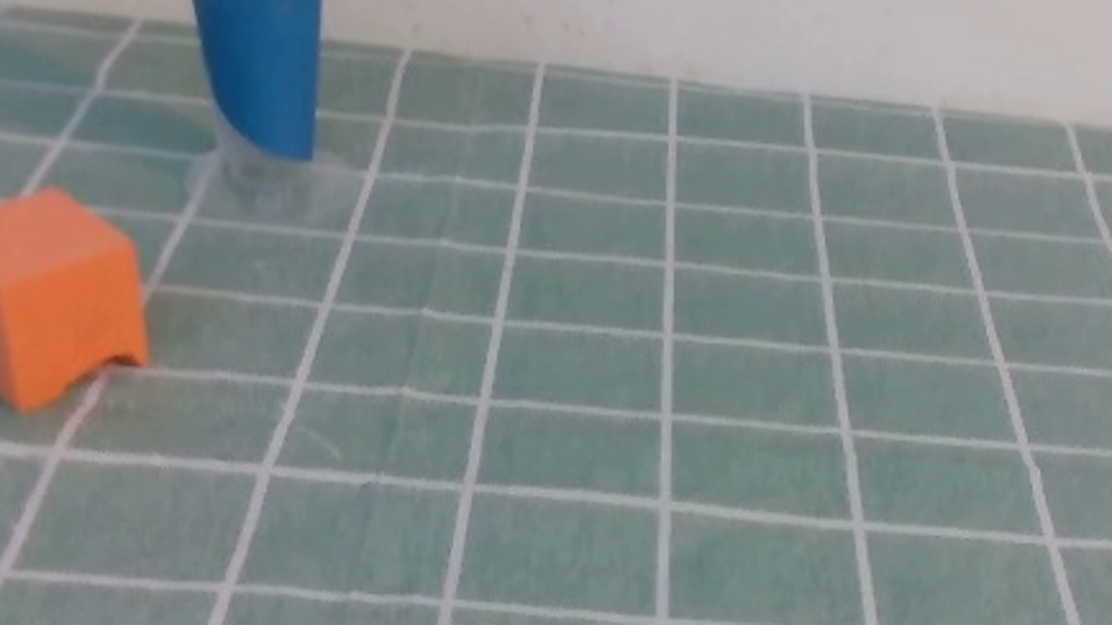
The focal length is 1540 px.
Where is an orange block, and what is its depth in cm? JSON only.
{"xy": [34, 277], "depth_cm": 35.0}
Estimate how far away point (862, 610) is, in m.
0.344
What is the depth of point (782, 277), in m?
0.448
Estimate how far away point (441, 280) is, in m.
0.414
